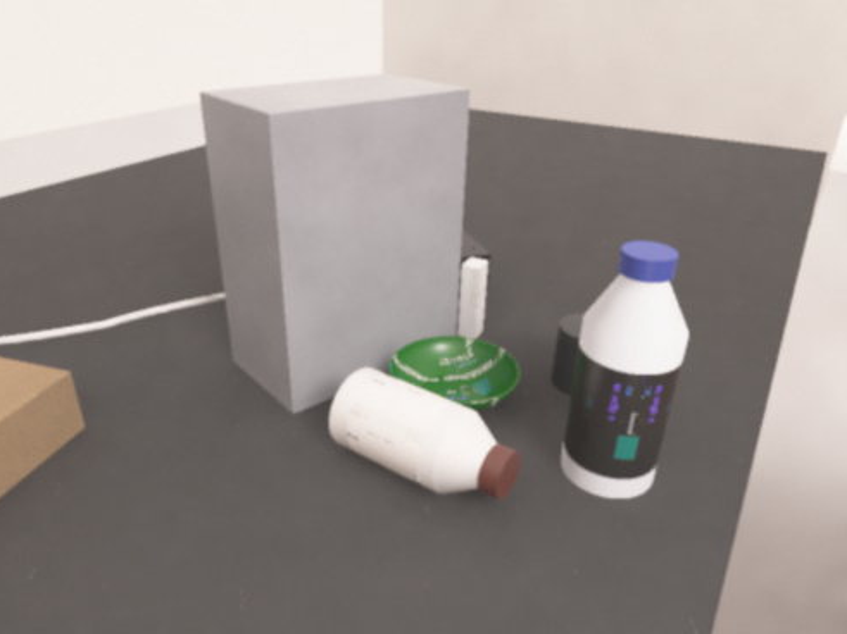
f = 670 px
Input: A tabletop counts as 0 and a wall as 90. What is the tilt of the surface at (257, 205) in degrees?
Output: 90
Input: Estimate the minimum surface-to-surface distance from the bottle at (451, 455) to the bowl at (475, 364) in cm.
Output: 0.8
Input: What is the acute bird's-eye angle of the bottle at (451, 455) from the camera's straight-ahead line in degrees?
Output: 56
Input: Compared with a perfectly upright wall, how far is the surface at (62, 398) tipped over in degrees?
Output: 0
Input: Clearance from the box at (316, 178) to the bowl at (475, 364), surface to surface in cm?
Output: 0.6
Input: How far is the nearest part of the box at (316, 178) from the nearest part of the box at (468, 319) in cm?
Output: 1.6
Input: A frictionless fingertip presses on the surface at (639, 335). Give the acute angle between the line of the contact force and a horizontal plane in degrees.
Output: 29
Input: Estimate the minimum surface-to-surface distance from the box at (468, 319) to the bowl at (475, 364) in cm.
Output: 4.4
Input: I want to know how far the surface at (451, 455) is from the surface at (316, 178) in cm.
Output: 19.3
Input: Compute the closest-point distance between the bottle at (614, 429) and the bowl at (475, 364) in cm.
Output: 4.8
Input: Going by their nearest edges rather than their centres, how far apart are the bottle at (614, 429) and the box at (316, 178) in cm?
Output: 15.0
